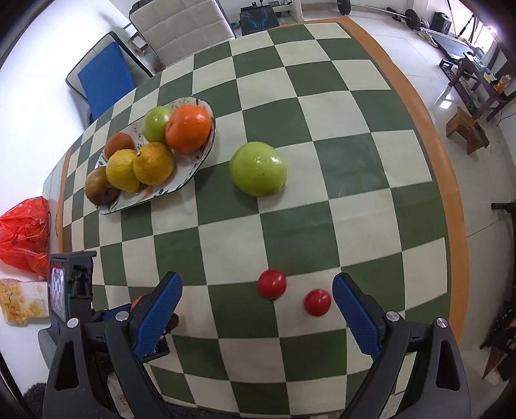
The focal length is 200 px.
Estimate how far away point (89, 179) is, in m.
0.23
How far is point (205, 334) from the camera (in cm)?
22.4
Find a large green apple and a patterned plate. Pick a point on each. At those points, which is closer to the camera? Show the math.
Large green apple: at (257, 168), depth: about 18.8 cm
Patterned plate: at (187, 163), depth: about 24.7 cm
Depths: 18.8 < 24.7
Closer to the camera: large green apple
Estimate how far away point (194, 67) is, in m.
0.29
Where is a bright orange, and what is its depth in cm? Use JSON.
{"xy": [189, 127], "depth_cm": 20.0}
